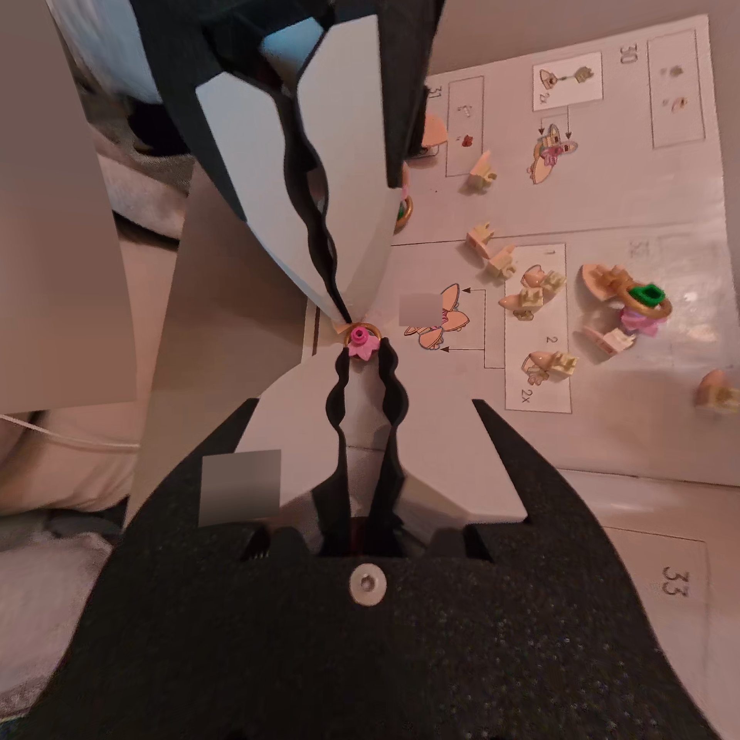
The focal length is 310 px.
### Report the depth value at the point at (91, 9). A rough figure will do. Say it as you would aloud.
twenty centimetres

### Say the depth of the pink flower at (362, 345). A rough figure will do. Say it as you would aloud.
fourteen centimetres

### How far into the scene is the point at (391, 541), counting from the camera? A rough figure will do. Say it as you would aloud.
thirteen centimetres

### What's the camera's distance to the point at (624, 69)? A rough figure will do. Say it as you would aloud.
fourteen centimetres

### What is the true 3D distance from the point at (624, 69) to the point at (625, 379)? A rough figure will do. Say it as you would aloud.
fourteen centimetres

